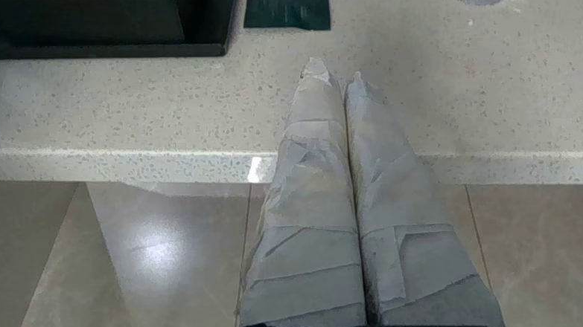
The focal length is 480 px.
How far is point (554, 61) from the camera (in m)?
0.409
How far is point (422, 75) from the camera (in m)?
0.399
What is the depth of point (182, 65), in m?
0.408
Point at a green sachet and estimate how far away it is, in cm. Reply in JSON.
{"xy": [287, 8], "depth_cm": 45.8}
